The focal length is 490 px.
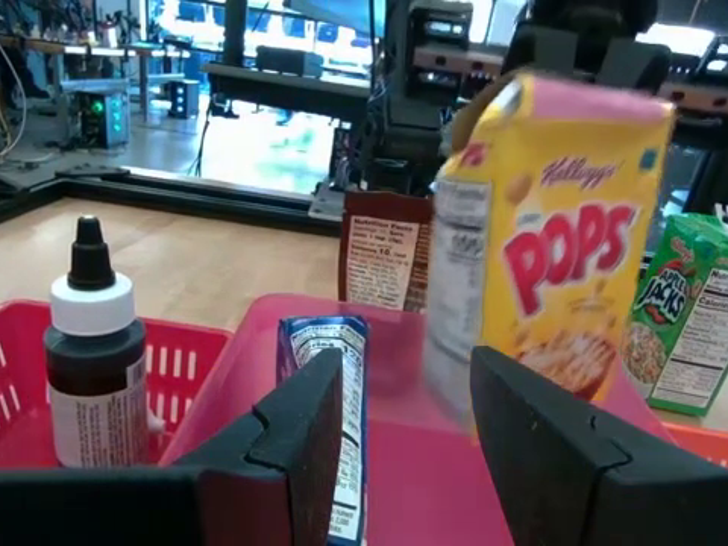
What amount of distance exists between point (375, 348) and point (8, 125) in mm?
4291

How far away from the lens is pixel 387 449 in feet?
0.856

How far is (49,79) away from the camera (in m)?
3.738

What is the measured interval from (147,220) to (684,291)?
49.2 cm

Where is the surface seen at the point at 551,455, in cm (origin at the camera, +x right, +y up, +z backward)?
(2.7, -2.6, -7.0)

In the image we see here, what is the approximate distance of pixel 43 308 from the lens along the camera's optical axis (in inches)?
9.12

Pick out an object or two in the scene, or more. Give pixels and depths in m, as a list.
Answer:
- small dark bottle (94, 364): 0.173 m

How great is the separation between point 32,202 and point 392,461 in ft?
1.538

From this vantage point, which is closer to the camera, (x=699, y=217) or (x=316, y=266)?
(x=699, y=217)

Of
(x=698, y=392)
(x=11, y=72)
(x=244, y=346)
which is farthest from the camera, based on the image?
(x=11, y=72)

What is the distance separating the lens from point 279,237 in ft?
1.766

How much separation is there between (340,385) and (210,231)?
1.534 feet

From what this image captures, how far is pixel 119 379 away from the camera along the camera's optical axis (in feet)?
0.595

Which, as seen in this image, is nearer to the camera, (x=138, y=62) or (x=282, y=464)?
(x=282, y=464)

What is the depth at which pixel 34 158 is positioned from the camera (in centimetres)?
354.7

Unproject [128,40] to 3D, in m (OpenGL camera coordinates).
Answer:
(-2.183, 2.153, -4.495)

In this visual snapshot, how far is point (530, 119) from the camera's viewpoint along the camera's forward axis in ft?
0.432

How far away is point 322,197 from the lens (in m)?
0.625
